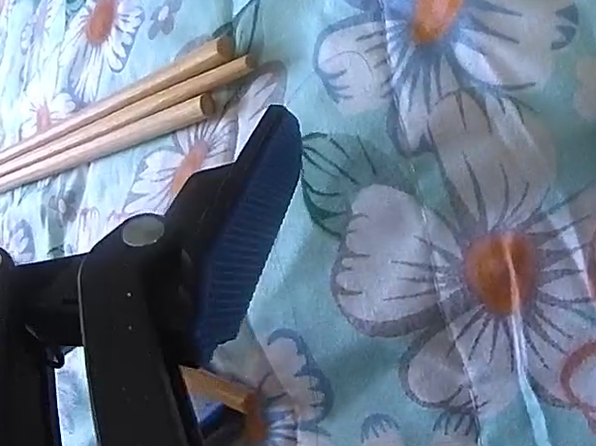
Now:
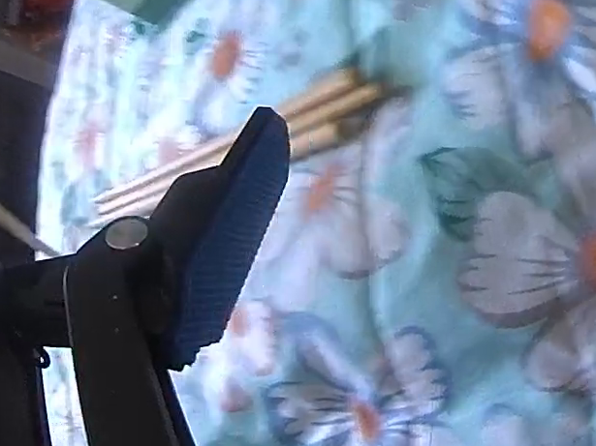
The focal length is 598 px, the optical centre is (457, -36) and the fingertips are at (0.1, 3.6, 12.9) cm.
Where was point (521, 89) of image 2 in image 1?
[404, 72]
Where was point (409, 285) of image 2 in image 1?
[279, 283]
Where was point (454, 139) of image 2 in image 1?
[329, 124]
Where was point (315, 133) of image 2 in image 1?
[183, 108]
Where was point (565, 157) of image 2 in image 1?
[450, 150]
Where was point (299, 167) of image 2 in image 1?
[165, 145]
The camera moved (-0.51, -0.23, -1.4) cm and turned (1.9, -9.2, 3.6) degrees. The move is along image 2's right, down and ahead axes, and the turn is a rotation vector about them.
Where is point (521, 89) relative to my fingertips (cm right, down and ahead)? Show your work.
In image 1: (404, 72)
Lens distortion: too large to triangulate
Depth by eye ≈ 14.9 cm
Right of the camera = (x - centre x) · depth / focal length = (521 - 457) · 14.9 / 598 = 1.6 cm
Down from the camera = (y - centre y) · depth / focal length = (89 - (-36)) · 14.9 / 598 = 3.1 cm
From the fingertips = (right, down, depth) - fingertips = (1.6, 3.1, 14.9) - (0.1, 3.6, 12.9) = (1.5, -0.5, 2.0) cm
Between the fingers? no
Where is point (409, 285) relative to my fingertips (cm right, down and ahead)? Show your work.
In image 1: (279, 283)
Lens distortion: too large to triangulate
Depth by eye ≈ 13.9 cm
Right of the camera ≈ -1.2 cm
Down from the camera ≈ 8.4 cm
From the fingertips = (right, down, depth) - fingertips = (-1.2, 8.4, 13.9) - (0.1, 3.6, 12.9) = (-1.3, 4.8, 1.0) cm
Between the fingers? no
